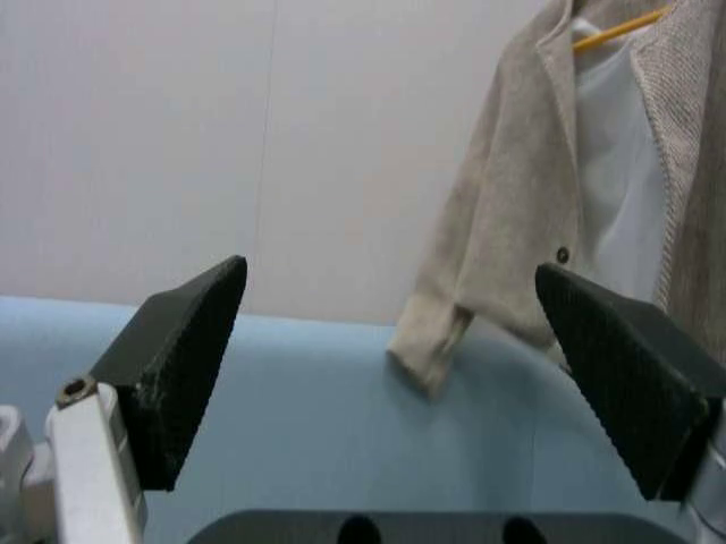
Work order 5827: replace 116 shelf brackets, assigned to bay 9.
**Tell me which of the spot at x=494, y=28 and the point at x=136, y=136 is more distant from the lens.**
Of the spot at x=494, y=28 and the point at x=136, y=136, the camera is farther from the spot at x=494, y=28.

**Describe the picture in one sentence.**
A beige jacket with a white lining hangs in front of a white and light blue background, seen between two dark gripper fingers.

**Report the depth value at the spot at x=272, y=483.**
The spot at x=272, y=483 sits 64.1 centimeters from the camera.

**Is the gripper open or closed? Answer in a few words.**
It is open.

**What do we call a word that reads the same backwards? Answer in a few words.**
A palindrome

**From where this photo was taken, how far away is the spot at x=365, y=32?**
Seen from the camera, the spot at x=365, y=32 lies at a depth of 81.0 centimeters.

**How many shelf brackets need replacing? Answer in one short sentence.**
The work order calls for 116 shelf brackets.

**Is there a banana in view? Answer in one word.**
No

